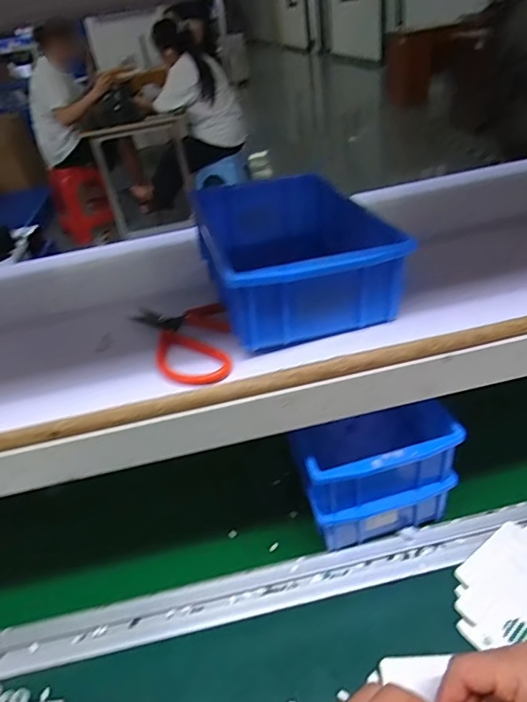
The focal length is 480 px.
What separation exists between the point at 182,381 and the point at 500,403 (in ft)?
1.95

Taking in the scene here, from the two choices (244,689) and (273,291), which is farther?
(244,689)

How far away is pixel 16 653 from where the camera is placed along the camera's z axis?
431 mm

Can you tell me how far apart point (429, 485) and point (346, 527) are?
0.09 m

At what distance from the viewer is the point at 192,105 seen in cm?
245.4

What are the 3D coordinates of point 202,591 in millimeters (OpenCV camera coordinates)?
(-58, 229, 459)

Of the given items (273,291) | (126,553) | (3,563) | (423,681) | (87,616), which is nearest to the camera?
(273,291)

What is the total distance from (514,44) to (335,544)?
130.0cm

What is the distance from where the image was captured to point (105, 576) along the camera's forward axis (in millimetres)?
591

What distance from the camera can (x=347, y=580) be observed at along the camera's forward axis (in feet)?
1.45

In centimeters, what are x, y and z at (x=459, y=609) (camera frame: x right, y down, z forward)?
(16.4, 21.5, 40.2)

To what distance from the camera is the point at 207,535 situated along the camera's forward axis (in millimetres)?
649

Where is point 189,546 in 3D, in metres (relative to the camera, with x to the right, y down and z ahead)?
(-0.097, 0.259, 0.639)

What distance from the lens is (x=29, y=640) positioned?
0.44 m

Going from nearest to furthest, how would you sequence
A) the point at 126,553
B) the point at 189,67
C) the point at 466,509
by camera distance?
1. the point at 126,553
2. the point at 466,509
3. the point at 189,67

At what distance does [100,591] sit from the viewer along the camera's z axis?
0.58m

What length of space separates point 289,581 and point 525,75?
4.278 feet

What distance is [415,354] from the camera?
34.2 cm

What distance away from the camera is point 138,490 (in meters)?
0.63

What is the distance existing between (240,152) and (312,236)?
8.070 feet

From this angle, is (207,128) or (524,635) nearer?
(524,635)

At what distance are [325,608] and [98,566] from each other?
0.31m

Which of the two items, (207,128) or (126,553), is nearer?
(126,553)
